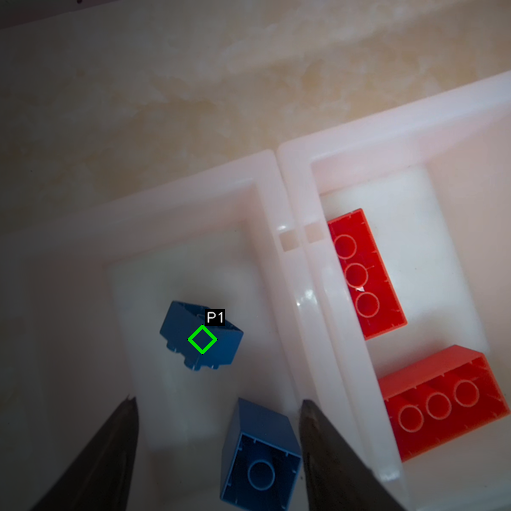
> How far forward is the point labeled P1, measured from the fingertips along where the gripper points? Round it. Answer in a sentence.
Moving straight along its axis, the tool tip reaches the level of the point labeled P1 after 5 cm.
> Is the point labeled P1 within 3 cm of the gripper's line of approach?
Yes.
